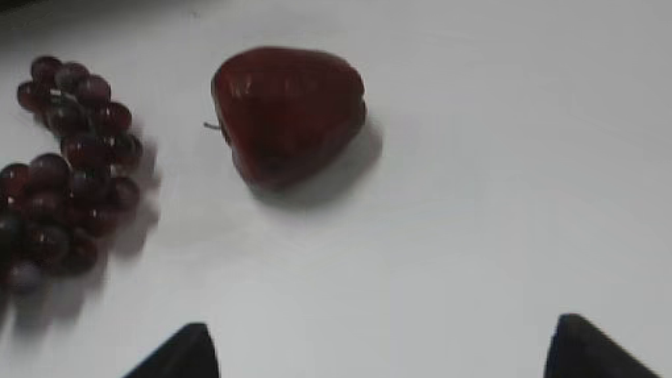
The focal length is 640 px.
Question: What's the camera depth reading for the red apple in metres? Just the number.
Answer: 0.321

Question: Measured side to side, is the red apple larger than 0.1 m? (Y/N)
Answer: N.

